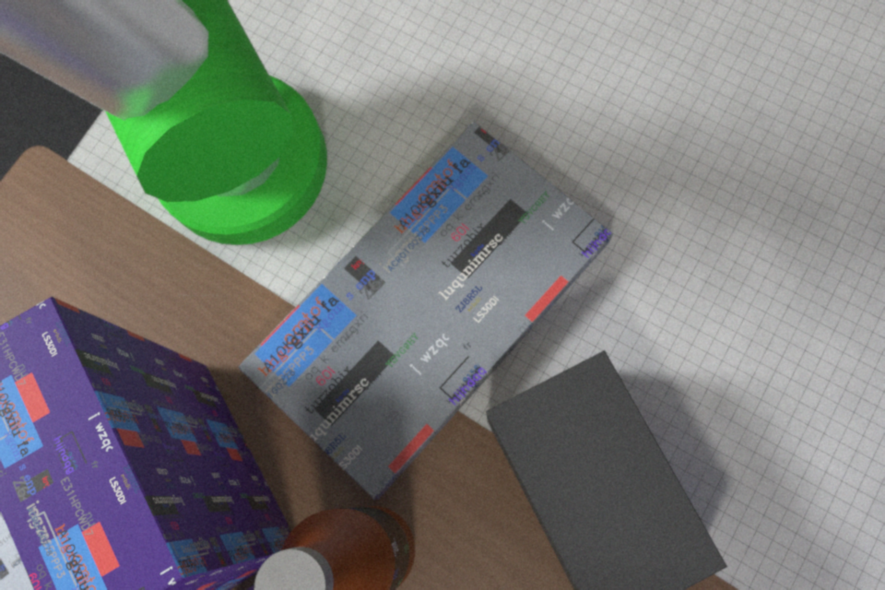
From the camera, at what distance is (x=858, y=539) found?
1.788 ft

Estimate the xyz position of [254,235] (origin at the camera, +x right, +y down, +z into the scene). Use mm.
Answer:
(-140, -44, 605)

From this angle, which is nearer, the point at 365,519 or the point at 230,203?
the point at 365,519

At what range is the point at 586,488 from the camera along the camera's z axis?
0.491 metres

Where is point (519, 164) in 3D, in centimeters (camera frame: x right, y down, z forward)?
(5.7, -9.6, 59.9)

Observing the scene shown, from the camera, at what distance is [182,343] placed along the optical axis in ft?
1.995

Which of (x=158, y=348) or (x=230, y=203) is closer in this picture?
(x=158, y=348)

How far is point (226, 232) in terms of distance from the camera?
59.4cm

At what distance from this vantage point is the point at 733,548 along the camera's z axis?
54.9 cm

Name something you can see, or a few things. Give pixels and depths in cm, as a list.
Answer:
- box [602, 484]: 49.1 cm

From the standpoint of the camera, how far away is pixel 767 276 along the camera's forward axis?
1.941 ft

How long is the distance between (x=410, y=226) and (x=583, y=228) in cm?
12.5

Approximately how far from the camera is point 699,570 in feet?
1.561

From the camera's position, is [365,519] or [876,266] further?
[876,266]

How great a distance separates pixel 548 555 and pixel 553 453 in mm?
100

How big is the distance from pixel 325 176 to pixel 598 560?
0.345 metres

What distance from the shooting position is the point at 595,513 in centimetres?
48.7

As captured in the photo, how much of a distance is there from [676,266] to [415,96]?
24.2cm
